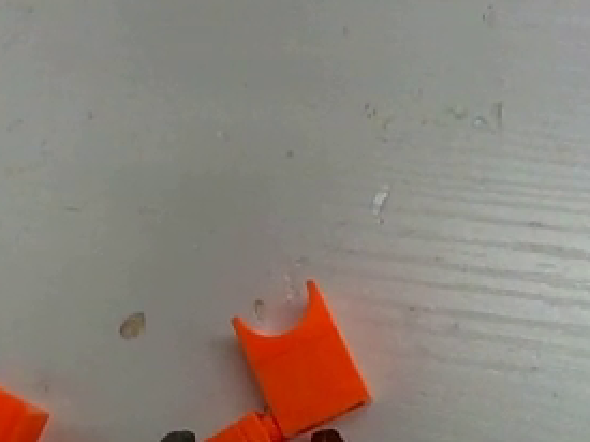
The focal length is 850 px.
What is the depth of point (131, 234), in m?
0.163
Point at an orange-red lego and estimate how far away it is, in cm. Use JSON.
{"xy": [307, 376], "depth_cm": 14.8}
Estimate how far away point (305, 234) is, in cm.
15.9
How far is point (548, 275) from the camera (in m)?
0.152
